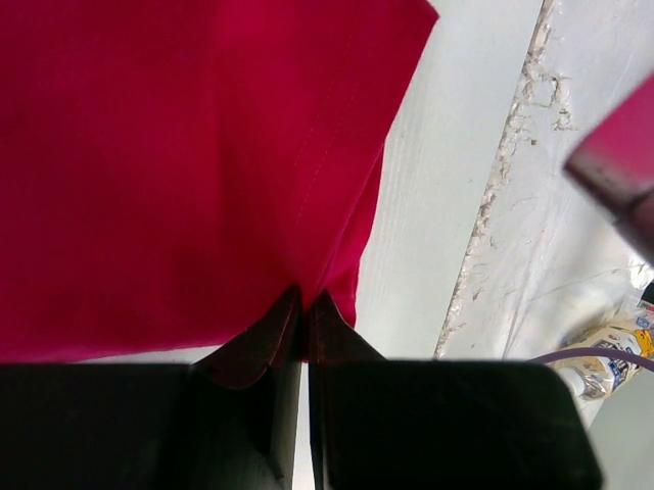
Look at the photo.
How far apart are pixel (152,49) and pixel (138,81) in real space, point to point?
1 cm
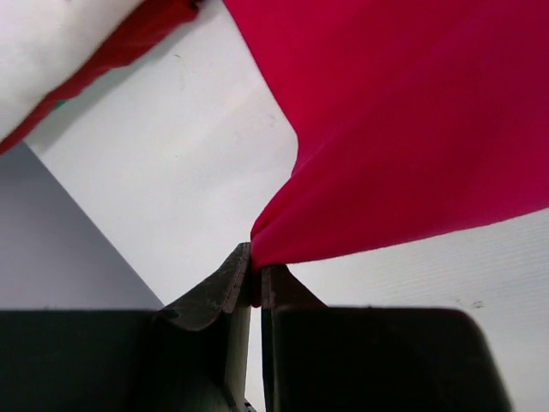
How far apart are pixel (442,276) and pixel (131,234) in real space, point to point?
28 cm
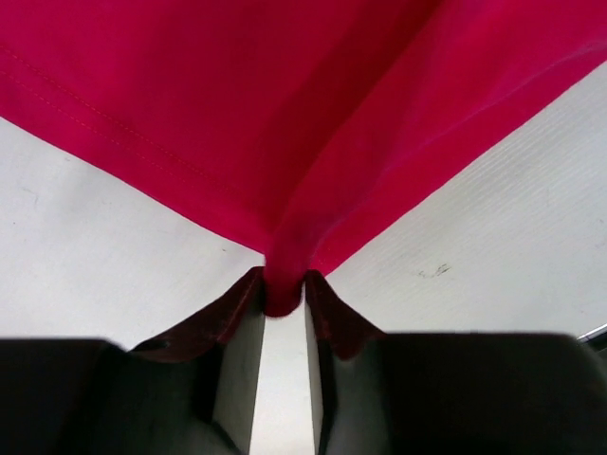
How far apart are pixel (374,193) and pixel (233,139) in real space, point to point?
7 cm
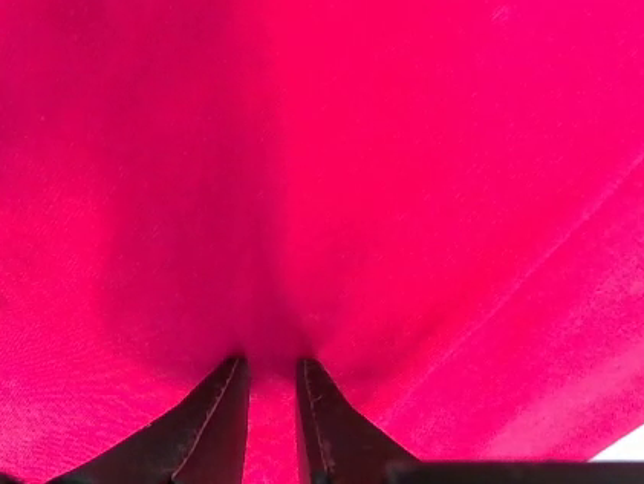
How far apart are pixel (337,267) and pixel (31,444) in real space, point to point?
10 cm
